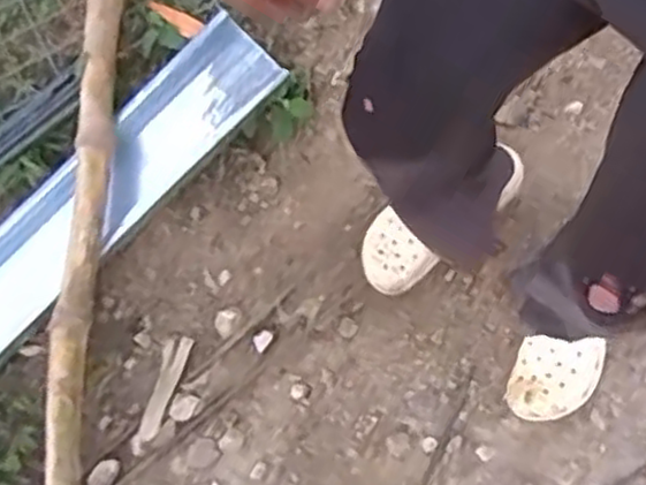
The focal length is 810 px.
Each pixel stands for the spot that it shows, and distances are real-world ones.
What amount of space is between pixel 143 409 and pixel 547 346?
2.008 feet

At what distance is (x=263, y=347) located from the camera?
1.234 meters

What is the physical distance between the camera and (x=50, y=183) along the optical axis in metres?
1.260

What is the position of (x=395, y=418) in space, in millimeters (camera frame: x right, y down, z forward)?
(105, 252, 1164)

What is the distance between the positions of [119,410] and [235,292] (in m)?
0.244

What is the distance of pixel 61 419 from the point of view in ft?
3.830

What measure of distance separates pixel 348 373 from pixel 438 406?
0.454 ft

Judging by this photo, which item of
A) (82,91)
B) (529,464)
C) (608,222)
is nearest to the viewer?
(608,222)

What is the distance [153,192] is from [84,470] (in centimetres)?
41.2

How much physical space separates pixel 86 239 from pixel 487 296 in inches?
23.03

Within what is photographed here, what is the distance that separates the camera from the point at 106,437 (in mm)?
1245

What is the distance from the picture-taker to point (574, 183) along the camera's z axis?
1160 millimetres

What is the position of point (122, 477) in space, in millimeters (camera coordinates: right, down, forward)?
(-287, 338, 1215)

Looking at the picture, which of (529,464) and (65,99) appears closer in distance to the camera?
(529,464)

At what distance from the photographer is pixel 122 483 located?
1214mm

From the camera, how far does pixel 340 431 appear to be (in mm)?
1173

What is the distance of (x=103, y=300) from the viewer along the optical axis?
126.9 cm

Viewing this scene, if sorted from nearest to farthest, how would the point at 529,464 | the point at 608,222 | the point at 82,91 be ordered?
1. the point at 608,222
2. the point at 529,464
3. the point at 82,91

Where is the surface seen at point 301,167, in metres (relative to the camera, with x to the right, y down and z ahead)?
(-0.034, -0.118, 1.273)

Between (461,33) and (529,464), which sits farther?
(529,464)

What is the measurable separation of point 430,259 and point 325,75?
36.0 centimetres

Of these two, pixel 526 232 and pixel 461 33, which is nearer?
pixel 461 33

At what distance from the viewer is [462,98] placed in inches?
26.65
